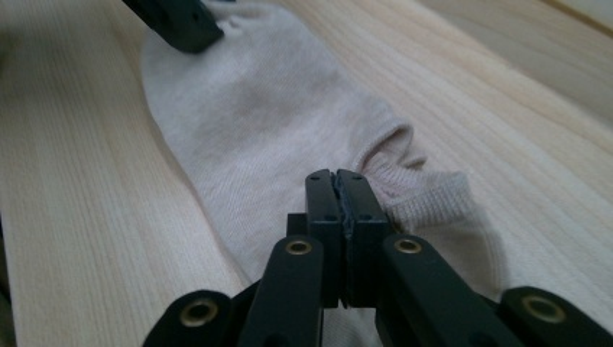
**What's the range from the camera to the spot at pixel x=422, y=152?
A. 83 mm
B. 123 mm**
B

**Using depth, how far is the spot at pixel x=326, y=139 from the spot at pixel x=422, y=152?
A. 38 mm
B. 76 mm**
A

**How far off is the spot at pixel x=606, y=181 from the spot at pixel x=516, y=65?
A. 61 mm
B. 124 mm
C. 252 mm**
A

